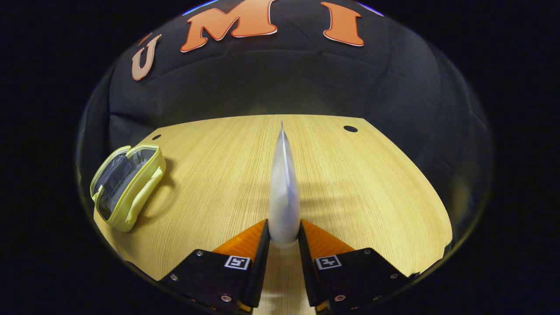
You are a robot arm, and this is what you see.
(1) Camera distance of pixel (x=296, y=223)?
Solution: 108 millimetres.
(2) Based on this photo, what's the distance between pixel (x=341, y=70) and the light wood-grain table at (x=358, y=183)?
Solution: 438 millimetres.
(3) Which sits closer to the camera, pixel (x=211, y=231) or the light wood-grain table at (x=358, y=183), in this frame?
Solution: Pixel (x=211, y=231).
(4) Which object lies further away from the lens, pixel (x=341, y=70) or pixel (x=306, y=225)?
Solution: Pixel (x=341, y=70).
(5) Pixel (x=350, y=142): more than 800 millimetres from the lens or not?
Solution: No.
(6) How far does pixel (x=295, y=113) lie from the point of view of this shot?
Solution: 527 millimetres.
